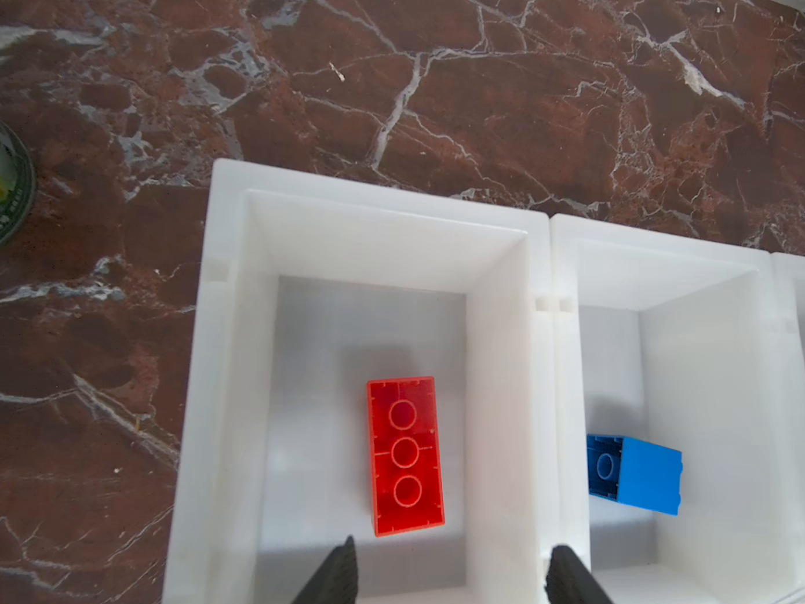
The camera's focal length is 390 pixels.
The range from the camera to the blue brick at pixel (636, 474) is 202 mm.
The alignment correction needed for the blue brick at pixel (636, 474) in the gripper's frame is 97 mm to the right and 58 mm down.
